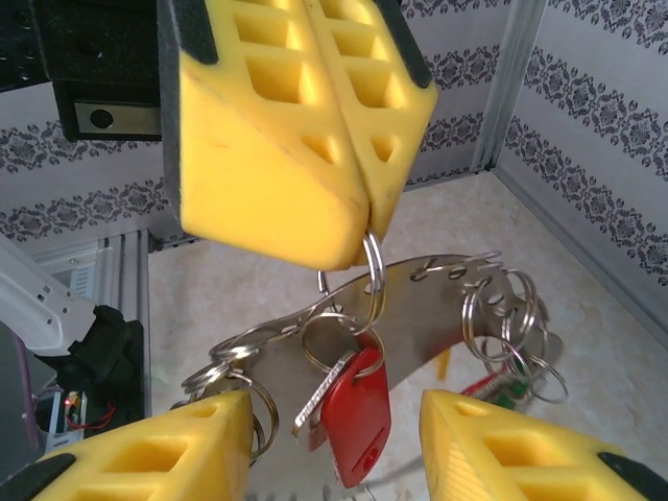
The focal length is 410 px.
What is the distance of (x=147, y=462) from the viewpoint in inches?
2.84

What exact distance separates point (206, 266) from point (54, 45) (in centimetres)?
63.5

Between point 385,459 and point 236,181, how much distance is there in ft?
1.638

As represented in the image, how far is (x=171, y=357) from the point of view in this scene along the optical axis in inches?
23.39

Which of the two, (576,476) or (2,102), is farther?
(2,102)

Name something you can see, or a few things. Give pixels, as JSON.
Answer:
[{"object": "thin wire split ring", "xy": [373, 273]}, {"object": "red key", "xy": [360, 401]}]

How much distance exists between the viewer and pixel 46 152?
626 mm

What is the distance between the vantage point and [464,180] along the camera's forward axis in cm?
85.6

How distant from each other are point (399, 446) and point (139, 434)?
0.489 m

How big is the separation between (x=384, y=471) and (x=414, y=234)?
40.8cm

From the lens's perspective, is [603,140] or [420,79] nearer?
[420,79]

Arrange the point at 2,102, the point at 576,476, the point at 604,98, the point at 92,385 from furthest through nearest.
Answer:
1. the point at 604,98
2. the point at 2,102
3. the point at 92,385
4. the point at 576,476

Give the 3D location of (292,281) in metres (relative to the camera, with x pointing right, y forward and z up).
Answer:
(-0.069, 0.685, -0.044)

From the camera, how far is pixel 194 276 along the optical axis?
698 millimetres

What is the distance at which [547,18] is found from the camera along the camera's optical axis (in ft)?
2.255

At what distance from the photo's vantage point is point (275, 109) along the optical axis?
0.214 ft

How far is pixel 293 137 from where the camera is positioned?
6.4cm

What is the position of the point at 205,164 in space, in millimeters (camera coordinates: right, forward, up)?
(-22, 71, 16)
